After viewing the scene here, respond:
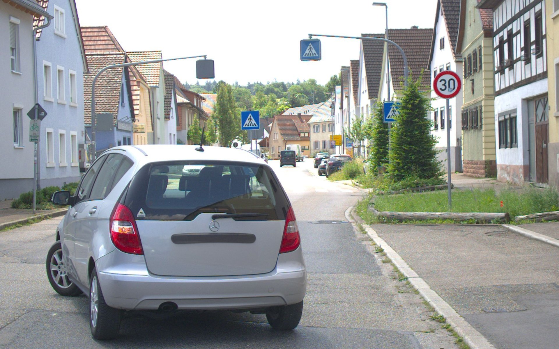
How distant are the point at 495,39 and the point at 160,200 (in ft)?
124

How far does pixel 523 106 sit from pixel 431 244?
20.7 m

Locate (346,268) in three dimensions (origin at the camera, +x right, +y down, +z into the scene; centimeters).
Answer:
(93, 131, 1348)

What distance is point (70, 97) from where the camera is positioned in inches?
1593

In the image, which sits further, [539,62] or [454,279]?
[539,62]

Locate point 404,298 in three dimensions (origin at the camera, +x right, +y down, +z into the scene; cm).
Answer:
(136, 136, 1069)

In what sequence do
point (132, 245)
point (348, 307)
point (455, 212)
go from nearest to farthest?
point (132, 245), point (348, 307), point (455, 212)

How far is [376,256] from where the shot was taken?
1508 centimetres

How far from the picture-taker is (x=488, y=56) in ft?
150

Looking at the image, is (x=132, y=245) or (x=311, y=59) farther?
(x=311, y=59)

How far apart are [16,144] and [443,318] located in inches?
994

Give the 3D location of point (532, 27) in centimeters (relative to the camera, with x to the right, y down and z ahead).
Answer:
(862, -484, 3377)

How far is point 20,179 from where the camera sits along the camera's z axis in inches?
1299

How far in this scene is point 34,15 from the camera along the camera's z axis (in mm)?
34904

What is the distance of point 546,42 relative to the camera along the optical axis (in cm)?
3157

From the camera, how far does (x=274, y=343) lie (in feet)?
26.3

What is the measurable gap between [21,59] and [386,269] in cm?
2298

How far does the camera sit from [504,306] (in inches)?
384

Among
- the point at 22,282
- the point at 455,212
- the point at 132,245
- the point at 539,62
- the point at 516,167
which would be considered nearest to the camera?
the point at 132,245

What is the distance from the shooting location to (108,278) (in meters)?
7.71

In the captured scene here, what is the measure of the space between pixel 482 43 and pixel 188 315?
41.5m

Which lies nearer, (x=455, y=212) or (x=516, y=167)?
(x=455, y=212)

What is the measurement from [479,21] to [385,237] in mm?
32537
